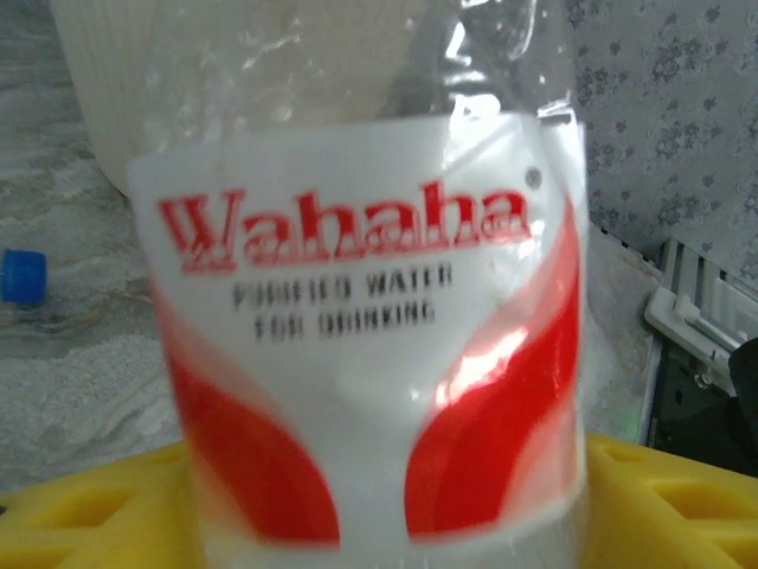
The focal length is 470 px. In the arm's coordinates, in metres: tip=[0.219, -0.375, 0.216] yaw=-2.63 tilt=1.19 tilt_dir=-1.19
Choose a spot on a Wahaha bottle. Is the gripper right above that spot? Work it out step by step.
Wahaha bottle: at (367, 356)
Spot straight below the gripper: (391, 460)
Offset right in the image ≈ -0.018 m
Offset up in the image ≈ -0.005 m (measured parallel to the ground, though from here the point appears above the landing spot)
Image right, in the arm's axes = (cos(yaw), sin(yaw)) = (cos(-2.63), sin(-2.63)) = (-0.872, -0.490)
Image up, in the arm's axes = (-sin(yaw), cos(yaw)) = (0.490, -0.872)
Move = offset right * image right + offset up * image up = -0.018 * (-0.872, -0.490) + (-0.005) * (0.490, -0.872) = (0.013, 0.013) m
Goal = tip + move = (0.219, -0.375) + (0.013, 0.013) = (0.232, -0.362) m
Distance to move = sqrt(0.013^2 + 0.013^2) = 0.018 m
Lined up (within 0.02 m)? 0.018 < 0.02, so yes
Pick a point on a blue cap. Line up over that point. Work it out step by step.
Blue cap: at (21, 275)
Spot straight below the gripper: (391, 460)
Offset right in the image ≈ -0.168 m
Offset up in the image ≈ 0.137 m
Image right, in the arm's axes = (cos(yaw), sin(yaw)) = (cos(-2.63), sin(-2.63)) = (-0.872, -0.490)
Image up, in the arm's axes = (-sin(yaw), cos(yaw)) = (0.490, -0.872)
Move = offset right * image right + offset up * image up = -0.168 * (-0.872, -0.490) + 0.137 * (0.490, -0.872) = (0.214, -0.037) m
Goal = tip + move = (0.219, -0.375) + (0.214, -0.037) = (0.433, -0.412) m
Distance to move = sqrt(0.214^2 + (-0.037)^2) = 0.217 m
Lined up before moving (within 0.02 m)? 0.217 >= 0.02, so no
